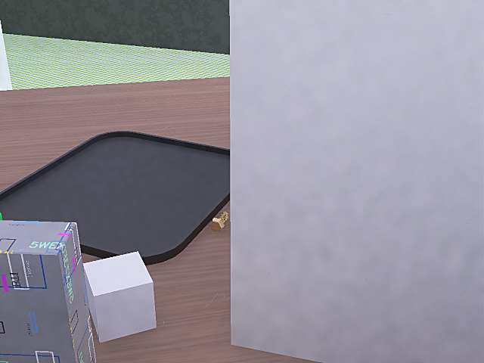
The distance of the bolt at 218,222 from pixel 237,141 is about 27.5 cm.
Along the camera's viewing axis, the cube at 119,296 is 54.6 cm out.
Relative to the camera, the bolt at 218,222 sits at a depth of 72.5 cm.
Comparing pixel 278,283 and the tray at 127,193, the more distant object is the tray at 127,193.
